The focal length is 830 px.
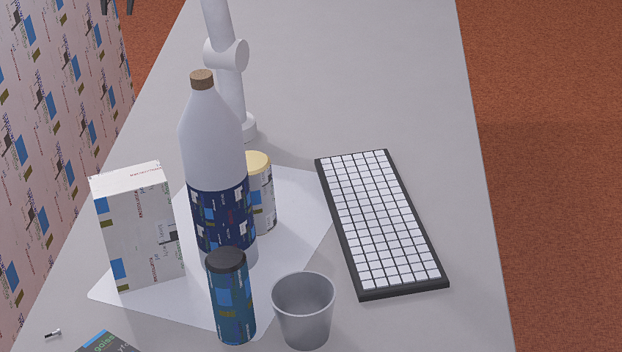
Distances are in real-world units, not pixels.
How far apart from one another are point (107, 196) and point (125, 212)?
0.122ft

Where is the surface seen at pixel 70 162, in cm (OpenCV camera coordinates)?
(-59.5, -3.4, 204.7)

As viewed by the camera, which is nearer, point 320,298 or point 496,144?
point 320,298

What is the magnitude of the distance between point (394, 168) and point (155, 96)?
1.850 feet

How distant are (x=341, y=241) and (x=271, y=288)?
0.657 feet

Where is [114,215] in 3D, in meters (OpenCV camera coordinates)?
(-0.267, 0.054, 1.122)

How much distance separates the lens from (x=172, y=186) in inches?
55.75

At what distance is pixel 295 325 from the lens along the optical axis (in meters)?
1.043

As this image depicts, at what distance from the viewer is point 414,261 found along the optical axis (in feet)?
3.903

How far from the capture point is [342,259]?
123.0 cm

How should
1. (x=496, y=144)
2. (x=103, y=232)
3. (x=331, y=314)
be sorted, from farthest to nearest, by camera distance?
1. (x=496, y=144)
2. (x=103, y=232)
3. (x=331, y=314)

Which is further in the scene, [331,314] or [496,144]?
[496,144]

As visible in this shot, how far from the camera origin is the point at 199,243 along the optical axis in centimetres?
120.2

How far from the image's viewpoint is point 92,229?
1.330 meters

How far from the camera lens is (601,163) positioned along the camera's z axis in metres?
2.467

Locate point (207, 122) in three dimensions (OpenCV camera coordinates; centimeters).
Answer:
(-13.5, -6.9, 107.8)

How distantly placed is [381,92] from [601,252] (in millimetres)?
867

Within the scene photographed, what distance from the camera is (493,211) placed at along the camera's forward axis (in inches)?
90.87

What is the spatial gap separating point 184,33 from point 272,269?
0.889 m

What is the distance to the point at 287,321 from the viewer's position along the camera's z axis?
3.428 ft

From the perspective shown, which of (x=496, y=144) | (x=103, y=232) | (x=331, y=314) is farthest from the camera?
(x=496, y=144)

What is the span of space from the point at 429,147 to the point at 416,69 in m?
0.299
